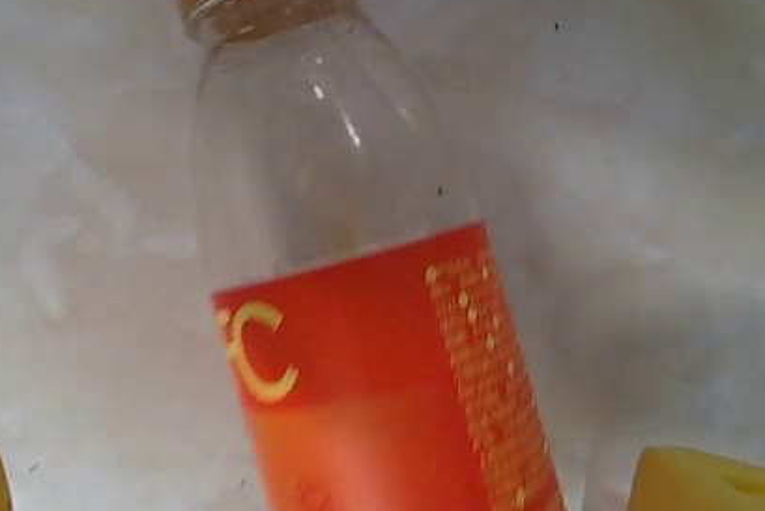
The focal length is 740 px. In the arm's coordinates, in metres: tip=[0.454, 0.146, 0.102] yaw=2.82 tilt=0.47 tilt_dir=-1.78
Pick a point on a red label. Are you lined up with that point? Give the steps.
Red label: at (414, 489)
Where the gripper would land: (330, 416)
Gap right in the image: about 0.015 m
Gap up in the image: about -0.012 m
Image right, in the arm's axes = (cos(yaw), sin(yaw)) = (cos(2.82), sin(2.82)) = (-0.949, 0.316)
Image up, in the arm's axes = (-sin(yaw), cos(yaw)) = (-0.316, -0.949)
Move = gap right * image right + gap up * image up = 0.015 * (-0.949, 0.316) + (-0.012) * (-0.316, -0.949) = (-0.010, 0.016) m
New position = tip + move = (0.454, 0.146) + (-0.010, 0.016) = (0.444, 0.162) m
Distance to move = sqrt((-0.010)^2 + 0.016^2) = 0.019 m
Lined up (within 0.02 m)? 0.019 < 0.02, so yes
